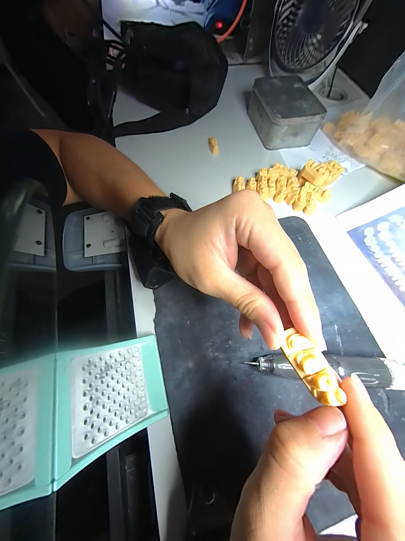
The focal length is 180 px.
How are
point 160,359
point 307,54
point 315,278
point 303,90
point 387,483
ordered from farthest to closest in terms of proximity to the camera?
point 307,54, point 303,90, point 315,278, point 160,359, point 387,483

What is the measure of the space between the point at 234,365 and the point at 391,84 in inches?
16.48

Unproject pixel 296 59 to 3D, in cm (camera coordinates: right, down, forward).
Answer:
(19.2, -43.3, 37.0)

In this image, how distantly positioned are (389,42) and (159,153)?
0.509m

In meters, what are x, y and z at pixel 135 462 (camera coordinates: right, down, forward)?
(-0.092, 0.264, 0.248)

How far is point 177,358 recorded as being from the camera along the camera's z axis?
193 mm

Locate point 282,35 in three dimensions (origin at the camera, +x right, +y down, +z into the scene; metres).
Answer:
(0.156, -0.454, 0.349)

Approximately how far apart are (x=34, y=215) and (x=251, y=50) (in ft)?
1.966

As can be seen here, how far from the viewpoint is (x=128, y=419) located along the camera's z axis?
15.5 centimetres

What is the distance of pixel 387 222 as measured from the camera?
0.258 m

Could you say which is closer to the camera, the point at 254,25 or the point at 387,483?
the point at 387,483

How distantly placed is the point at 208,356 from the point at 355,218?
0.962 feet

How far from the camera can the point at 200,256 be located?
12.0cm

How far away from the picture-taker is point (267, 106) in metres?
0.300

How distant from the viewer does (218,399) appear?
18.0 centimetres

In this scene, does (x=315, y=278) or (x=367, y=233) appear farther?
(x=367, y=233)

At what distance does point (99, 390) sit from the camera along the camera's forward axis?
14.8 cm

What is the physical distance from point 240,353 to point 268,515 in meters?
0.126

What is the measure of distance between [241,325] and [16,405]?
0.532ft

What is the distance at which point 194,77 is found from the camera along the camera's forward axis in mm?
314

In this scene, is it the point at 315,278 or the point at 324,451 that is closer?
the point at 324,451

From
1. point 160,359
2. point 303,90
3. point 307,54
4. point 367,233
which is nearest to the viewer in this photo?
point 160,359

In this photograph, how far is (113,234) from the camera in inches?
12.86
